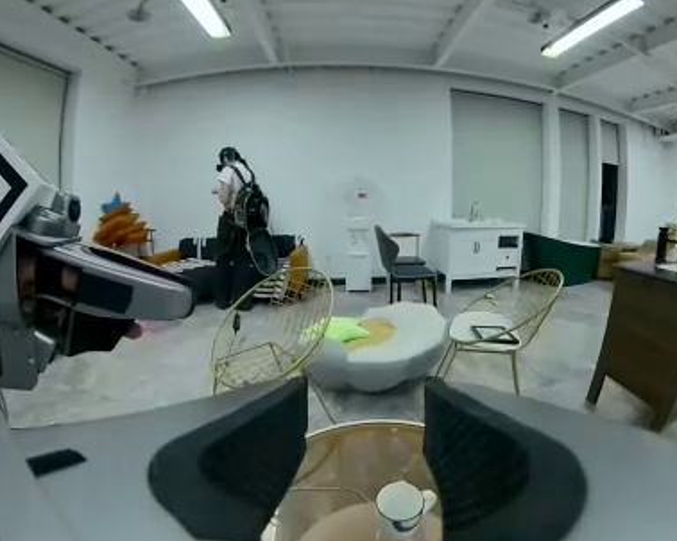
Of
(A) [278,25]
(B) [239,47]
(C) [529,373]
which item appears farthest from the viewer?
(B) [239,47]

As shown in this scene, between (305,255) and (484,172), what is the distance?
98.23 inches

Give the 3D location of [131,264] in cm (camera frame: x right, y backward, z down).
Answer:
(-17.0, -19.8, -0.3)

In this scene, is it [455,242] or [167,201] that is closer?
[455,242]

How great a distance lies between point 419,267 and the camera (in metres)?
2.338

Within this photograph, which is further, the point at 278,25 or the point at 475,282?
the point at 475,282

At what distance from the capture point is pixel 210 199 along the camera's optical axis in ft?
10.096

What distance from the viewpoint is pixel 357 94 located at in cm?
275.8

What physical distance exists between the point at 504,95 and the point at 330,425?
13.138 ft

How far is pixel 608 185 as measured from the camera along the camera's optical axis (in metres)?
3.060

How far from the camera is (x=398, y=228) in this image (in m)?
3.112

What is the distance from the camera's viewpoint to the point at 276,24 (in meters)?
2.050

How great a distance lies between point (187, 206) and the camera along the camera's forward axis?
121.98 inches

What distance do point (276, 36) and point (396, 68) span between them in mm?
1421

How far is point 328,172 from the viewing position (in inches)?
117.21

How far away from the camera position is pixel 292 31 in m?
2.178

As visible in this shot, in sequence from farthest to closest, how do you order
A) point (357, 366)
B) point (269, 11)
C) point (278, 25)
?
point (278, 25) → point (269, 11) → point (357, 366)

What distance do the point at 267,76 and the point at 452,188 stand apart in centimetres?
260.4

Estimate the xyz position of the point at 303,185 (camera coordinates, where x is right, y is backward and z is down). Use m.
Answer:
(-0.412, -3.017, -0.969)

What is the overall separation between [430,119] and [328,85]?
127.6 cm

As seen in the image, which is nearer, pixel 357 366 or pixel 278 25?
pixel 357 366

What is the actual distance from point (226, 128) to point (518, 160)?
3.776 metres

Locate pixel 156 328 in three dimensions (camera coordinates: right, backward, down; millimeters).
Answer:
(-1584, -2158, 519)
